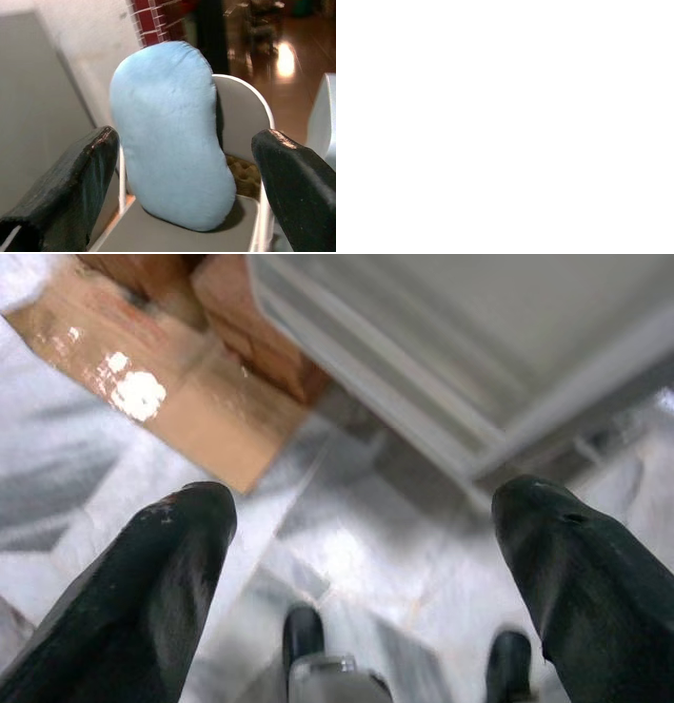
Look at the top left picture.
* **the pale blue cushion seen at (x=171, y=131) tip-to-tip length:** 18 inches
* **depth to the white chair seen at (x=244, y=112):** 19 inches
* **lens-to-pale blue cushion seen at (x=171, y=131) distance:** 19 inches
